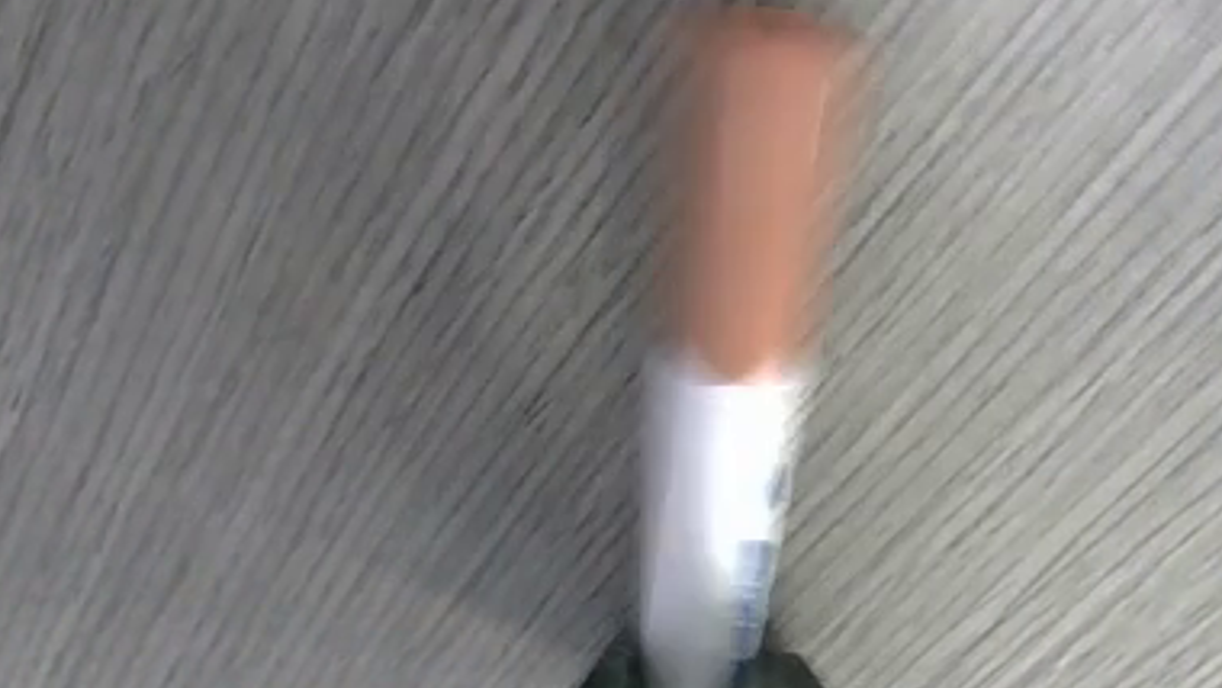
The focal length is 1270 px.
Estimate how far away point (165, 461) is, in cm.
12.9
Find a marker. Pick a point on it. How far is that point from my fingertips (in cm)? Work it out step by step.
Where the fingertips would meet: at (704, 663), depth ≈ 14.9 cm
Marker: at (770, 69), depth ≈ 10.3 cm
Forward = object depth - fingertip depth = 10.3 - 14.9 = -4.6 cm
Right of the fingertips ≈ 0.6 cm
Down from the fingertips ≈ -5.4 cm
Distance = √(forward² + right² + down²) = √((-4.6)² + 0.6² + (-5.4)²) = 7.1 cm
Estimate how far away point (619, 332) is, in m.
0.123
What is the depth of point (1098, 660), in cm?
15.6
